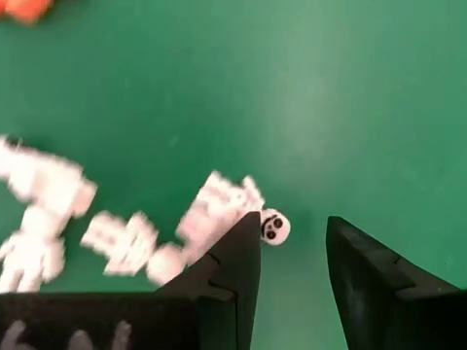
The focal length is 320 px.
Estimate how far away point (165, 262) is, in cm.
10.7
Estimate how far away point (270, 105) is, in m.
0.117
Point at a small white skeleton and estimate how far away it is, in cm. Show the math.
Location: (123, 241)
Edge pixels: (99, 213), (143, 265)
Span in the image = sqrt((143 - 99)^2 + (265 - 213)^2) = 68 px
Actual span: about 2.3 cm
Distance = focal length * actual span / span in the image = 320 * 2.3 / 68 = 10.8 cm
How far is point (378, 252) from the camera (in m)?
0.075
